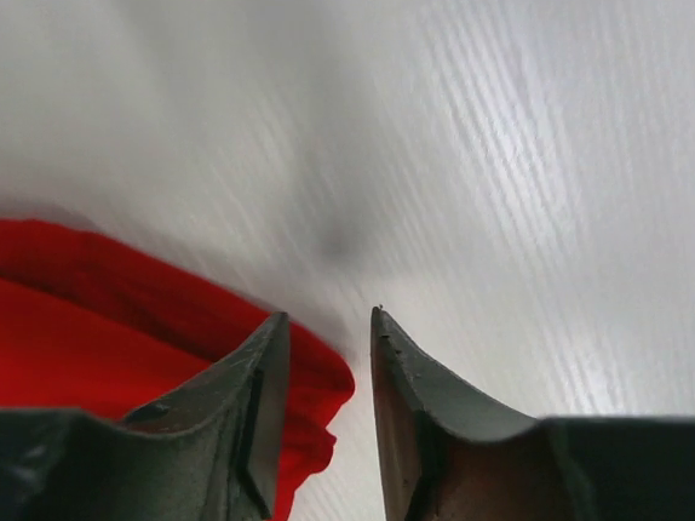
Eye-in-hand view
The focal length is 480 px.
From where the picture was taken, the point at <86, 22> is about 14 cm away.
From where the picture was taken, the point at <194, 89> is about 14 cm away.
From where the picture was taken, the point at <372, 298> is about 17 cm away.
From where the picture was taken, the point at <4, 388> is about 14 cm away.
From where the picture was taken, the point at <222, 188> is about 15 cm away.
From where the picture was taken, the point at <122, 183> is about 16 cm away.
